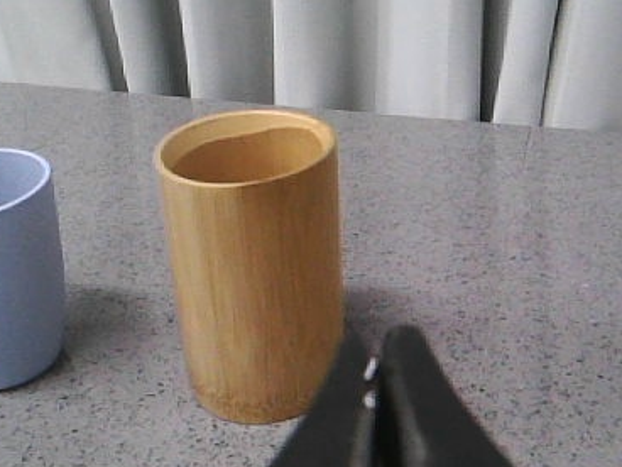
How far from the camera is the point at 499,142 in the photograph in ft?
2.16

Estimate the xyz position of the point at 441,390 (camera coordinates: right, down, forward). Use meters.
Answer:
(0.015, 0.018, 0.095)

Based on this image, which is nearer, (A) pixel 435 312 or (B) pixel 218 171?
(B) pixel 218 171

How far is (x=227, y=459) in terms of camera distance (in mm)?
388

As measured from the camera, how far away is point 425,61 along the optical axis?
690 mm

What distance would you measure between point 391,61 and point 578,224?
0.25 meters

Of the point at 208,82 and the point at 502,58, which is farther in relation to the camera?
the point at 208,82

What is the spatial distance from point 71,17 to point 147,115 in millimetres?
127

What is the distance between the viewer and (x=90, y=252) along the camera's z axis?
0.55 m

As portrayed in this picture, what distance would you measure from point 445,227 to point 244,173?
0.607ft

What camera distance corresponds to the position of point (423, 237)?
0.54 metres

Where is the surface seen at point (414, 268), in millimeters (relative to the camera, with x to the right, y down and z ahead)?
(64, 21, 512)

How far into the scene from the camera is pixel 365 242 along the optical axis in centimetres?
54.1

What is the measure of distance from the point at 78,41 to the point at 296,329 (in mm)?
508

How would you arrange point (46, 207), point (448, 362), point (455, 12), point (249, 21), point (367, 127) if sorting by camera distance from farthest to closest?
point (249, 21) > point (367, 127) > point (455, 12) > point (448, 362) > point (46, 207)

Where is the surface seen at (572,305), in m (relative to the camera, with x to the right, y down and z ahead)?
(0.149, 0.041, 0.470)

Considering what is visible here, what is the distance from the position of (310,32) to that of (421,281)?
0.999ft

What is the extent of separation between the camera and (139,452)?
1.300 feet

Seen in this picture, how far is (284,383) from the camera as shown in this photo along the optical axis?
39.3cm

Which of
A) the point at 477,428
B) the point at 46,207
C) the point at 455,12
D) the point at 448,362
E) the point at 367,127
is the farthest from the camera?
the point at 367,127

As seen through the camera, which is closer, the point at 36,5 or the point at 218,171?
the point at 218,171

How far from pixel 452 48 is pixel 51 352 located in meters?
0.40

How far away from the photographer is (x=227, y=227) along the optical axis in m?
0.35
